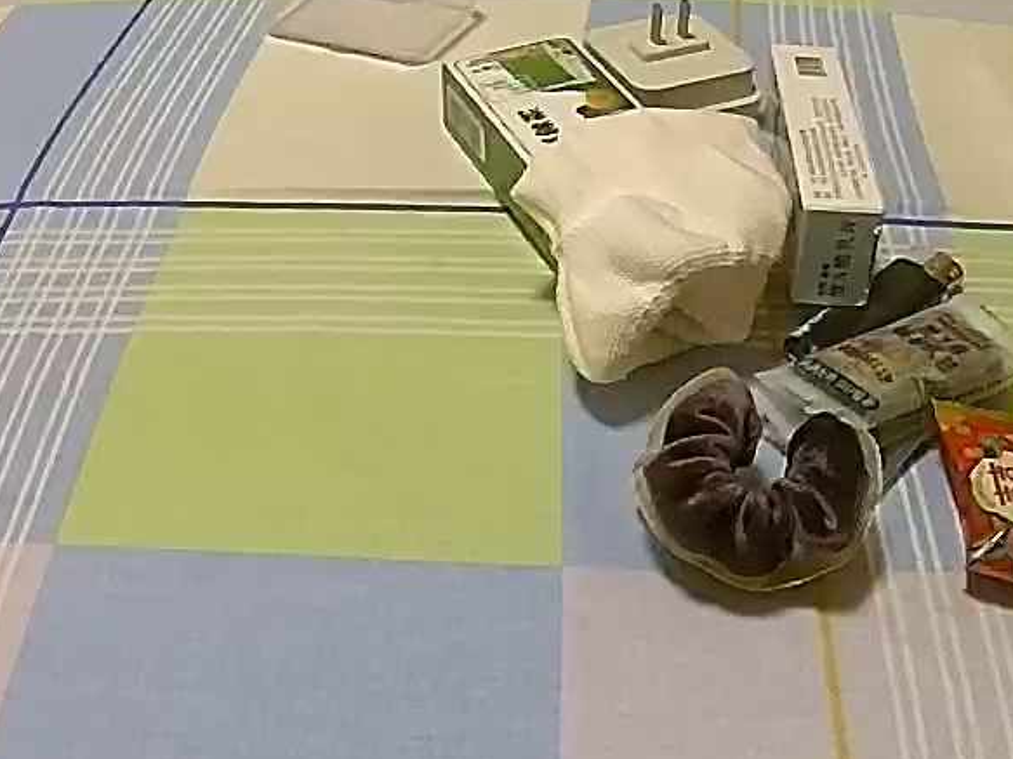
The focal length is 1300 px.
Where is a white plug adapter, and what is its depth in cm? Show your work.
Pixel: (671, 61)
Opposite edges: (589, 50), (754, 61)
Size in pixels = sqrt((754 - 589)^2 + (61 - 50)^2) = 165 px
Physical size: about 6.4 cm
Depth = focal length * physical size / size in pixels = 1300 * 6.4 / 165 = 50.4 cm
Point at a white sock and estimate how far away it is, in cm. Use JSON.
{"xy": [671, 257], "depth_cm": 36.3}
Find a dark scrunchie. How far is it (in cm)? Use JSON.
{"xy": [761, 495], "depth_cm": 32.8}
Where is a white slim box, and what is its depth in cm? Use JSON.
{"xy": [831, 171], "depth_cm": 40.9}
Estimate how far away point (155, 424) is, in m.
0.37
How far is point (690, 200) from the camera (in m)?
0.38
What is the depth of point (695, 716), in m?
0.32
